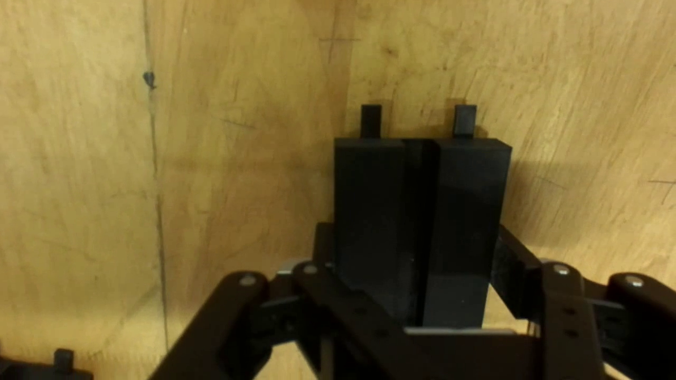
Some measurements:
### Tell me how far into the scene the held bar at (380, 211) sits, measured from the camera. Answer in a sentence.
The z-distance from the camera to the held bar at (380, 211) is 14.5 cm.

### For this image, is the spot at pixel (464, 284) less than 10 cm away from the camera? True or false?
false

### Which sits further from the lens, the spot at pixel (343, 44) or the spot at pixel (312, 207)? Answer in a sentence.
Of the spot at pixel (312, 207) and the spot at pixel (343, 44), the more distant from the viewpoint is the spot at pixel (312, 207).

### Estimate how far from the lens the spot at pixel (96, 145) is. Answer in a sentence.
The image puts the spot at pixel (96, 145) at a depth of 15.7 cm.

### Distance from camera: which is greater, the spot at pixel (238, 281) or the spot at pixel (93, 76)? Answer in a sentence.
From the camera's viewpoint, the farther of the spot at pixel (238, 281) and the spot at pixel (93, 76) is the spot at pixel (93, 76).

